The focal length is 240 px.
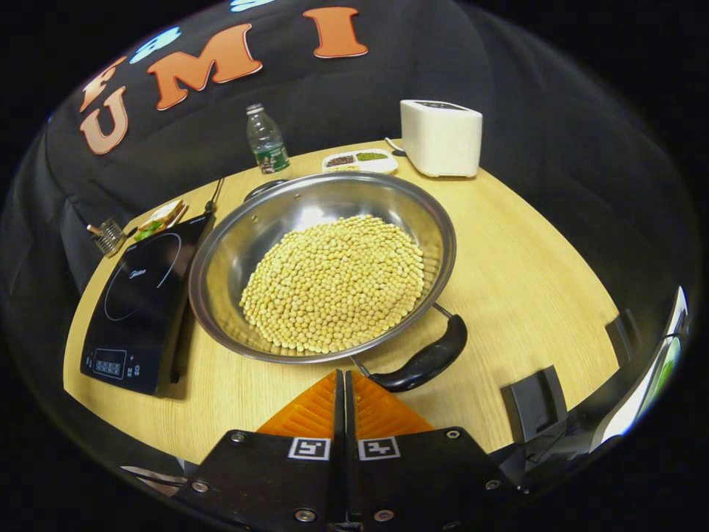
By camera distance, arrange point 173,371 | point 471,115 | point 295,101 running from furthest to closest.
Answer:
point 295,101 > point 471,115 > point 173,371

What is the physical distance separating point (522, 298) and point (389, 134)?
2.228 feet

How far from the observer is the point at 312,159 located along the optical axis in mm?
543

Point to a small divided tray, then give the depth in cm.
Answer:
[360, 158], 45.8 cm

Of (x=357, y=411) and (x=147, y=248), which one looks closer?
(x=357, y=411)

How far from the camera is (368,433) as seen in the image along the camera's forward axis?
0.07 metres

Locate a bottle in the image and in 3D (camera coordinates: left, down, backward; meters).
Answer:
(266,140), at (0.142, -0.240, -0.324)

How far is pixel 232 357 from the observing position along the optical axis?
0.595 feet

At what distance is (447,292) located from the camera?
21.3cm

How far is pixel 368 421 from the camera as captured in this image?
83mm

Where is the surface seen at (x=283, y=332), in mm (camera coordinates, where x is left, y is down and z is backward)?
(59, 63, -186)

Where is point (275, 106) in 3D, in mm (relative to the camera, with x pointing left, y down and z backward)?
(212, -514, -496)

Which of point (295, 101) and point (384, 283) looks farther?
point (295, 101)

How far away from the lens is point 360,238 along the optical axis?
24.6 cm

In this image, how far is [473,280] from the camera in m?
0.22

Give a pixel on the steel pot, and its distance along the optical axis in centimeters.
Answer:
(322, 266), 23.0 centimeters

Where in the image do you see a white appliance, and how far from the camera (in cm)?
(442, 138), 30.7 cm

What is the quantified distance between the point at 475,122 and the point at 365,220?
0.28m

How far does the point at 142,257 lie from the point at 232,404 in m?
0.30

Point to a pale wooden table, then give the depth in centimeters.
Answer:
(518,281), 20.6 centimeters

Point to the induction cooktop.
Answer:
[138, 310]

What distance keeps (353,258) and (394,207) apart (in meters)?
0.08

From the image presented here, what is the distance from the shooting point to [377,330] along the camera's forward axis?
0.570ft
